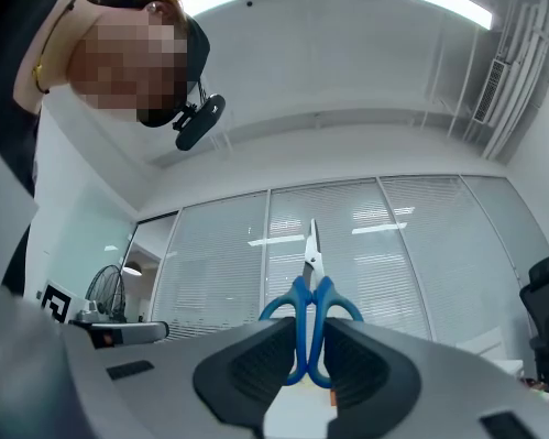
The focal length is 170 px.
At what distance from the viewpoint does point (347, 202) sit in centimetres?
138.7

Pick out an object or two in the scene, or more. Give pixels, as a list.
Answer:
- scissors (307, 291)

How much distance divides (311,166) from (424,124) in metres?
2.077

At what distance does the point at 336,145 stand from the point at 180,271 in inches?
86.26

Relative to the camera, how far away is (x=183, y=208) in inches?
77.63

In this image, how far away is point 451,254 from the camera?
2.679 ft

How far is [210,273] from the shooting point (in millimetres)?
1349

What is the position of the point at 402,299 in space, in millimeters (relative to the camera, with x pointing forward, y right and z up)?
(801, 819, -516)

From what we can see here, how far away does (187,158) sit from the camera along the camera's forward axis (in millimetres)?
2808

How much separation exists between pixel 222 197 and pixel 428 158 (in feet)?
8.041

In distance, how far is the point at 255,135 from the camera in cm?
250.2

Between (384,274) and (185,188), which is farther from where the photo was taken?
(185,188)

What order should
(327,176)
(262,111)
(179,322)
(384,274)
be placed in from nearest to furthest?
(384,274), (179,322), (327,176), (262,111)

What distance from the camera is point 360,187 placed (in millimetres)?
1450

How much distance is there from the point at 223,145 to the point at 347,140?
181.3cm

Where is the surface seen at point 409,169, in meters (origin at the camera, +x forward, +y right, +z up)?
(1.411, 1.416, 0.587)

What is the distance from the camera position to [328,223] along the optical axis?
1316 mm

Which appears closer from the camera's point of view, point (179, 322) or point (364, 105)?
point (179, 322)
